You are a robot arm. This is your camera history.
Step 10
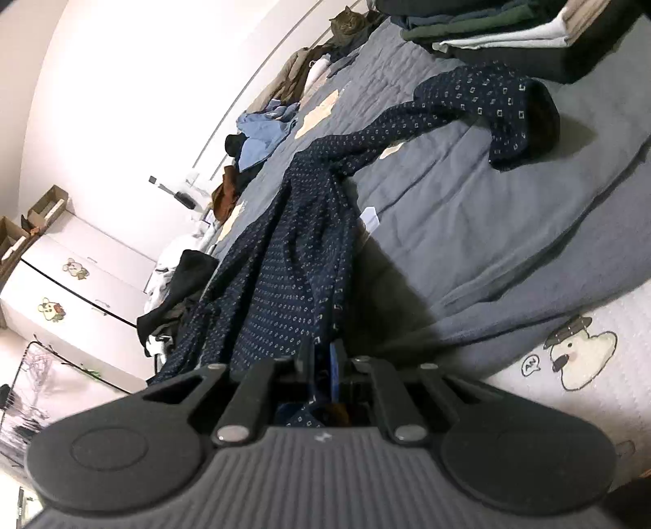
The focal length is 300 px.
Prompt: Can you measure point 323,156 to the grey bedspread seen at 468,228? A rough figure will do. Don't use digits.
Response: Thirty-four centimetres.

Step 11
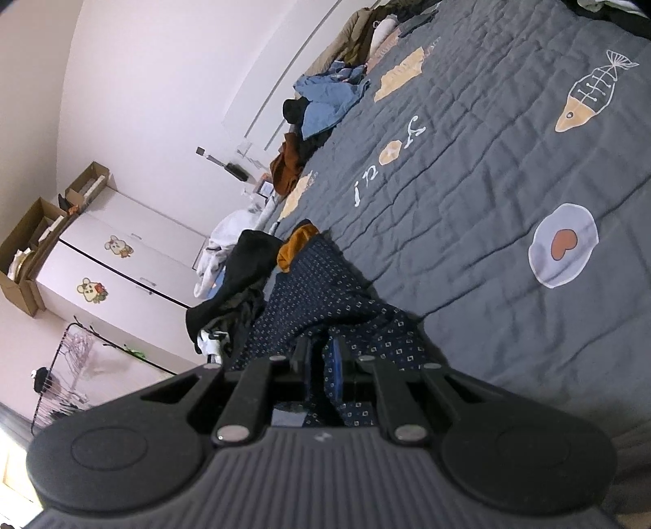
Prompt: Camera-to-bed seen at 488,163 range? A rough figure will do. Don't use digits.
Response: Twenty-eight centimetres.

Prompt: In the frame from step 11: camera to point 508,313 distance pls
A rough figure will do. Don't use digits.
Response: Twenty centimetres.

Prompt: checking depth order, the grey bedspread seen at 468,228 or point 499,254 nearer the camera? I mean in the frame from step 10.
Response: Point 499,254.

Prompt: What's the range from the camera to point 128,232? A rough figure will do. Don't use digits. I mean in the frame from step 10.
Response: Two hundred forty-one centimetres.

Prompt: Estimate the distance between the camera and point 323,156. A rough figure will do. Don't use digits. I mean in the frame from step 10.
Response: Forty-nine centimetres.

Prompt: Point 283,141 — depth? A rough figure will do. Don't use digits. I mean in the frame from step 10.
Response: One hundred twelve centimetres.

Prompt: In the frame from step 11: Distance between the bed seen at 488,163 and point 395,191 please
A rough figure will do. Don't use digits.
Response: Eighteen centimetres.

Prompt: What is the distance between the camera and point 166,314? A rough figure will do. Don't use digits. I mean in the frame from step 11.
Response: Two hundred nine centimetres.

